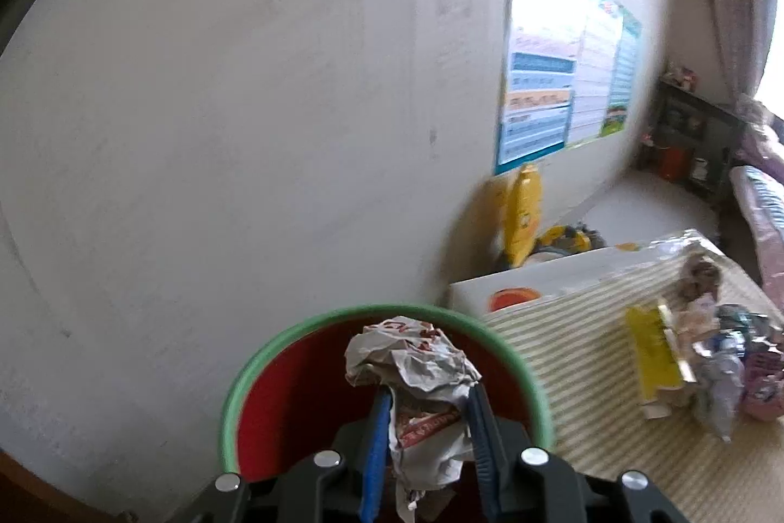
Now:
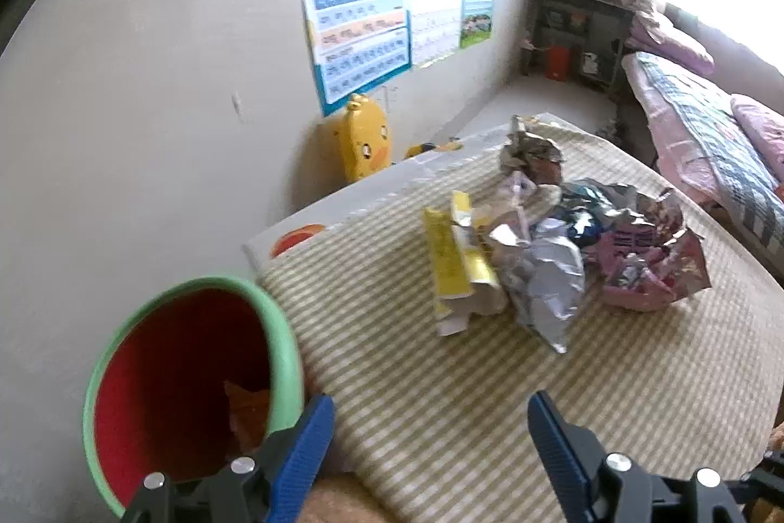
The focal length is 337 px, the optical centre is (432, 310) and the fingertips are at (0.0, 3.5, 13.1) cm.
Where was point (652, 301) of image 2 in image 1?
[772, 414]
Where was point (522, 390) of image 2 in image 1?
[690, 470]
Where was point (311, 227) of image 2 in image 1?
[524, 291]
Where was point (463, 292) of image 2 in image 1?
[673, 386]
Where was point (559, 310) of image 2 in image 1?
[730, 411]
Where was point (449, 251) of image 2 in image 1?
[661, 350]
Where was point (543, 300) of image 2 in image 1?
[721, 402]
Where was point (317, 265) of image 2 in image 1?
[539, 330]
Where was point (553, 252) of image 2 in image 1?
[730, 367]
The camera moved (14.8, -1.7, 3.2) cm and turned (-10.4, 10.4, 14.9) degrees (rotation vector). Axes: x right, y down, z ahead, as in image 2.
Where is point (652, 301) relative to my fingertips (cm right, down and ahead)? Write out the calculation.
Match in image 1: (772, 414)
Lens distortion: too large to triangulate
Estimated depth ≈ 25.3 cm
Right of the camera ≈ 19.6 cm
Down from the camera ≈ -0.7 cm
From the fingertips = (right, down, depth) − fingertips = (19.6, -0.7, 25.3) − (0.0, 3.5, 13.1) = (19.6, -4.2, 12.2) cm
Would the fingertips close on that exact spot? no
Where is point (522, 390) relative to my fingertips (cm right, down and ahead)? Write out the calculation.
Match in image 1: (690, 470)
Lens distortion: too large to triangulate
Estimated depth ≈ 23.4 cm
Right of the camera ≈ 6.5 cm
Down from the camera ≈ 5.9 cm
From the fingertips = (right, down, depth) − fingertips = (6.5, 5.9, 23.4) − (0.0, 3.5, 13.1) = (6.5, 2.4, 10.3) cm
Would the fingertips close on that exact spot? no
